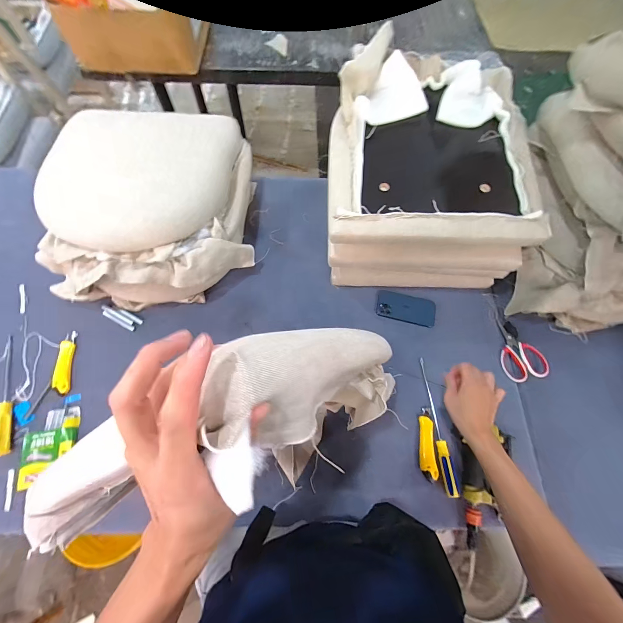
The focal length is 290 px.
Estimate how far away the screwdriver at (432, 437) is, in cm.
69.9
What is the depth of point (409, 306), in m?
0.810
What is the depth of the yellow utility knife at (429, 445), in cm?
67.8
